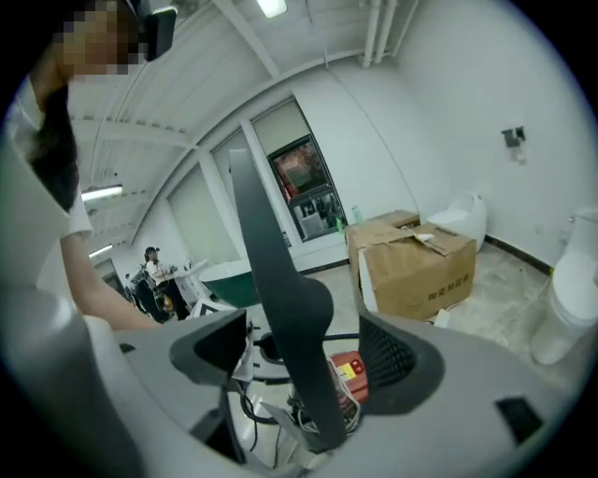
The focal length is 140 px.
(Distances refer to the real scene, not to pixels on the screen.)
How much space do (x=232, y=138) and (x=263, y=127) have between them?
57.6 centimetres

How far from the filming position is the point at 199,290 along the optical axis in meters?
2.212

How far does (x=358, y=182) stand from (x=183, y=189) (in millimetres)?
3214

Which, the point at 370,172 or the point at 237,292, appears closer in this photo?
the point at 370,172

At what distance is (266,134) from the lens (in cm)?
177.3

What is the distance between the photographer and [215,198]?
2.120 m

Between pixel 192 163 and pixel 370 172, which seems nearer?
pixel 370 172

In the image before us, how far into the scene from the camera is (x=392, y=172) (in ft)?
4.643

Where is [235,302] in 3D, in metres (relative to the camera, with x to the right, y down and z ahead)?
(-0.921, 0.875, 1.814)

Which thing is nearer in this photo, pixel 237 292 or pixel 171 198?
pixel 237 292

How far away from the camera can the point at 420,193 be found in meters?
1.373

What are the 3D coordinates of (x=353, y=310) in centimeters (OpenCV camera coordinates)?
(46.9, 61.8, 113.0)

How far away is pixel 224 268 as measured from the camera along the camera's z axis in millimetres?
2143

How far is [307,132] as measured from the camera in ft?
5.473

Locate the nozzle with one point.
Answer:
[285,308]

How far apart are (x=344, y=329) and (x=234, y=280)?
4.575ft

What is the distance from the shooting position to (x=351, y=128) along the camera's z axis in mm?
1380

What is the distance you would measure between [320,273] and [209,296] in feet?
6.961
